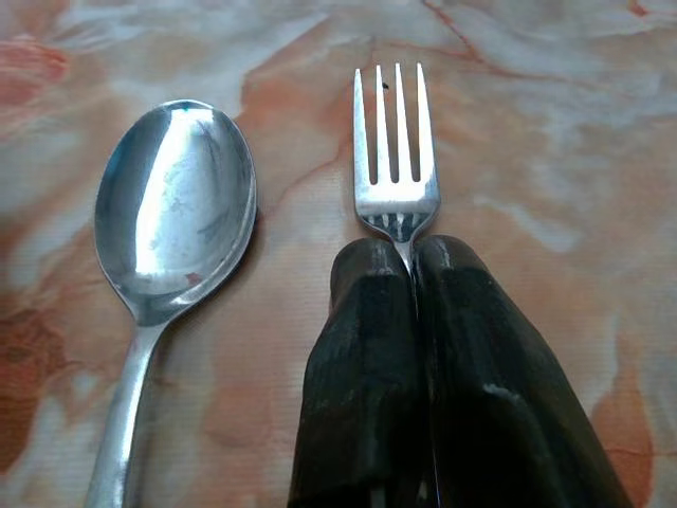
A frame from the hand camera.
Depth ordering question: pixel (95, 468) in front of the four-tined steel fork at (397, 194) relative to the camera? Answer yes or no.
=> Yes
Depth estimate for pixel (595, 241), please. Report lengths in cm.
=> 12.2 cm
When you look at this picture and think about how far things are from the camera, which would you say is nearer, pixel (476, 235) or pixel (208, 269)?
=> Pixel (208, 269)
